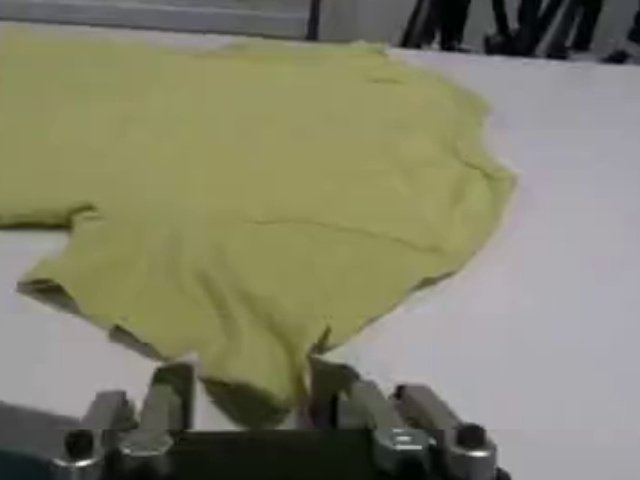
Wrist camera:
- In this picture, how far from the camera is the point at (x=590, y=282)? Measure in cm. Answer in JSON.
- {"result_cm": 31.7}
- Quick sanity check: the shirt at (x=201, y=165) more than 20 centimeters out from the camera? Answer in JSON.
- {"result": true}
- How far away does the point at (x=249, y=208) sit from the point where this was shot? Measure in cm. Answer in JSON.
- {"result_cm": 33.9}
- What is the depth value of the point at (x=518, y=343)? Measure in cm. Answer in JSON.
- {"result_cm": 26.8}
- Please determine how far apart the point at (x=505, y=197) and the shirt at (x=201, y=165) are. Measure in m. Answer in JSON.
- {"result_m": 0.193}
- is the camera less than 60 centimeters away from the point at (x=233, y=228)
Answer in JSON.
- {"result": true}
